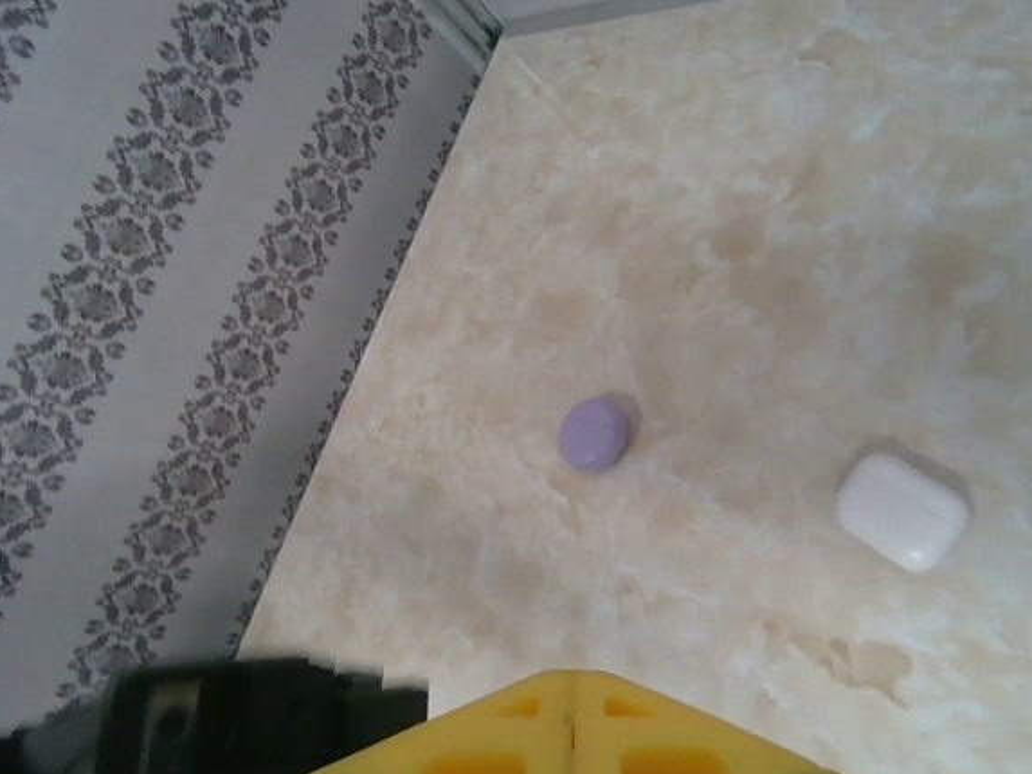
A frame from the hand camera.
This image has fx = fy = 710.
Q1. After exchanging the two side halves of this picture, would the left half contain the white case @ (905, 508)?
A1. Yes

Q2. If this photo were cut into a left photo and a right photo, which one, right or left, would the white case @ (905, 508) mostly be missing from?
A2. Left

